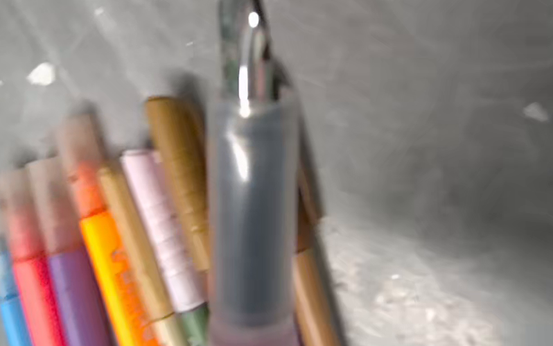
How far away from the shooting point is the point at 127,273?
17.4cm

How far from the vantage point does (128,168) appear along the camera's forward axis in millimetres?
164

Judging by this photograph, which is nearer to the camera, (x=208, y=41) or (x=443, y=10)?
(x=443, y=10)

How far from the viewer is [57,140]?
0.171m

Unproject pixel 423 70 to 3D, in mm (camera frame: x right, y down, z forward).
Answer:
(43, -29, 139)

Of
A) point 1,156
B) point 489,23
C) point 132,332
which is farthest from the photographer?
point 1,156

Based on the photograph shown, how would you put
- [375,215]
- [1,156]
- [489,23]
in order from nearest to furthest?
[489,23] → [375,215] → [1,156]

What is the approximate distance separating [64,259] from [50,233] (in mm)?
11

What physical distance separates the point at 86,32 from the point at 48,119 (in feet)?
0.130

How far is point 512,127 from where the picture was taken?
0.441 ft

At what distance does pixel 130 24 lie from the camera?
167 mm

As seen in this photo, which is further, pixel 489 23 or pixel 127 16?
pixel 127 16

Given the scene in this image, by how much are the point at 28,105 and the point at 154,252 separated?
8.4 centimetres

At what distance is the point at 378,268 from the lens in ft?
0.508

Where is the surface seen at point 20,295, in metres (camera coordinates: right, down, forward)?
(-0.109, 0.048, 0.192)

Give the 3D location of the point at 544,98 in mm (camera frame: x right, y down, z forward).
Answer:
(72, -19, 131)

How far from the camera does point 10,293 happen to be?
195 mm

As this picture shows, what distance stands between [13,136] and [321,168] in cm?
13.6

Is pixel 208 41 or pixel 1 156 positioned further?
pixel 1 156

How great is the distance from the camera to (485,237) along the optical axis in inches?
5.62

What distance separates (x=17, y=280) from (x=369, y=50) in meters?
0.164

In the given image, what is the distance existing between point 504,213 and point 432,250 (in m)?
0.023

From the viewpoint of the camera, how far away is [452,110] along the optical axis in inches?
5.45
